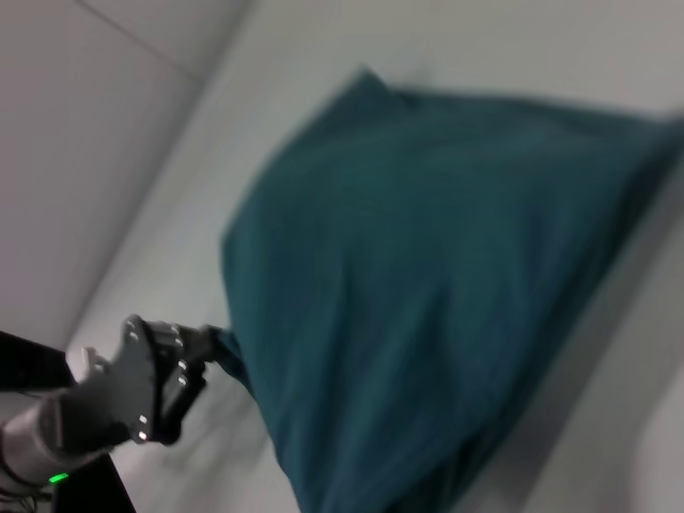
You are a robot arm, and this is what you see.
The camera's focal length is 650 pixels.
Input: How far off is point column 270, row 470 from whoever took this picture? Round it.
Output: Roughly 40 cm from the viewpoint.
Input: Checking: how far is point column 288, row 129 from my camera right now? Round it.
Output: Somewhere near 60 cm.
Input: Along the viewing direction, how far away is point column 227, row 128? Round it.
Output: About 73 cm.
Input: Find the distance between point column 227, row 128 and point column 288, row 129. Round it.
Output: Roughly 15 cm.
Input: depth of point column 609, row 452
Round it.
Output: Roughly 25 cm.
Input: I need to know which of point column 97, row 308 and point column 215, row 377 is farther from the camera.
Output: Farther: point column 97, row 308
